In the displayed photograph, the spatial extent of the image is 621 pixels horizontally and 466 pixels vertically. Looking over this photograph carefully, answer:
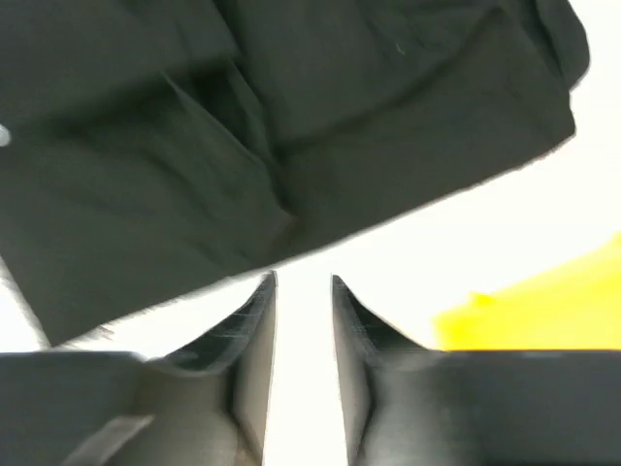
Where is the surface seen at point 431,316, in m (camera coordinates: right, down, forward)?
(0.097, 0.066, 0.301)

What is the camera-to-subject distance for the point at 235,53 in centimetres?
22.9

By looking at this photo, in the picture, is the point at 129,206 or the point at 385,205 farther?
the point at 385,205

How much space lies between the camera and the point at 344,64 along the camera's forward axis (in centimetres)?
26.1

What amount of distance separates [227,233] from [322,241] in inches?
2.73

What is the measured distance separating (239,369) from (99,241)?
0.209 m

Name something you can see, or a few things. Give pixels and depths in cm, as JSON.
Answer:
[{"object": "shirt", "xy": [243, 146], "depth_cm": 24.4}, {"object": "tray", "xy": [543, 311], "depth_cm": 31.6}]

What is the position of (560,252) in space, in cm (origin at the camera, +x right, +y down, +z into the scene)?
(21.5, 1.6, 32.1)

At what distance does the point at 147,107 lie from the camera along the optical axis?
0.249 metres

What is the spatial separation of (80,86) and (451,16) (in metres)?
0.262

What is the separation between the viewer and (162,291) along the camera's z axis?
24.0 centimetres

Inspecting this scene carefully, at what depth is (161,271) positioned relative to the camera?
24.3cm

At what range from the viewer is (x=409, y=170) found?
0.294 metres

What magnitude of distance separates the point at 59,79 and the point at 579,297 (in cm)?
41.5

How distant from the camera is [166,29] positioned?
0.716 ft

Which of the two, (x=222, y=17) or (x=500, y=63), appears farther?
(x=500, y=63)

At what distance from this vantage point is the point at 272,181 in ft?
0.851
